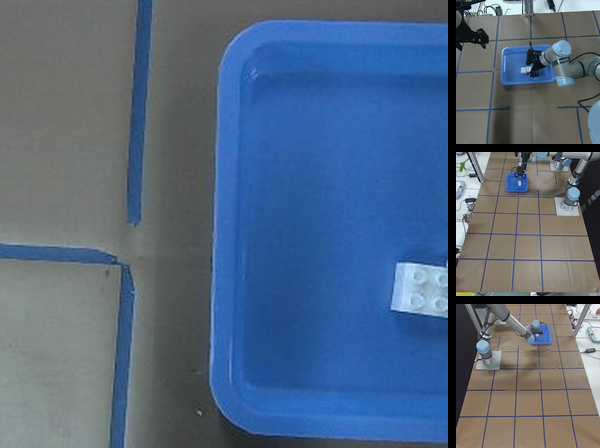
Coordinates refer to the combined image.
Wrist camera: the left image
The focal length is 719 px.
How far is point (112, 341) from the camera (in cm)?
49.4
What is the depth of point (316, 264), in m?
0.489
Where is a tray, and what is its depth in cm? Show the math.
Location: (323, 182)
Opposite edges: (411, 441), (423, 24)
Apparent size = √((423 - 411)² + (441 - 24)²) = 417 px
Actual size ≈ 26.5 cm
Distance from the camera = focal length × actual size / apparent size = 719 × 26.5 / 417 = 45.7 cm
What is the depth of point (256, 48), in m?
0.463
